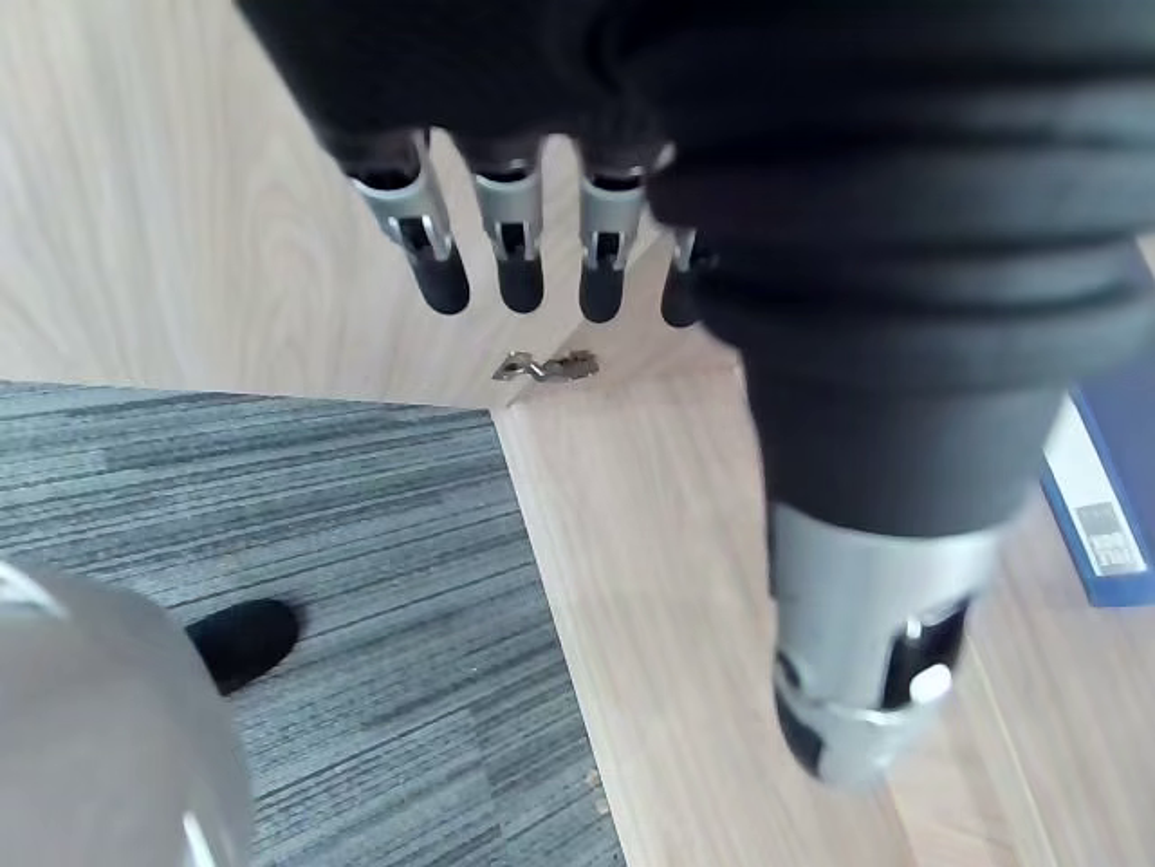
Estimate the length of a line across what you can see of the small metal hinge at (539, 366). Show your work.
Actual size ≈ 10.2 cm
Opposite edges: (496, 368), (597, 365)
Size in pixels = √((597 − 496)² + (368 − 365)²) = 101 px
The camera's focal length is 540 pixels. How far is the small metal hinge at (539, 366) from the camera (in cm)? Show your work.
Depth = focal length × actual size / size in pixels = 540 × 10.2 / 101 = 54.5 cm
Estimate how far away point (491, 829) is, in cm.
53.7
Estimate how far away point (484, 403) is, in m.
0.593
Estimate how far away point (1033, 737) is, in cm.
25.6
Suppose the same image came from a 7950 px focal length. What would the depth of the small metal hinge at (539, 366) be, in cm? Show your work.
Depth = focal length × actual size / size in pixels = 7950 × 10.2 / 101 = 802.9 cm
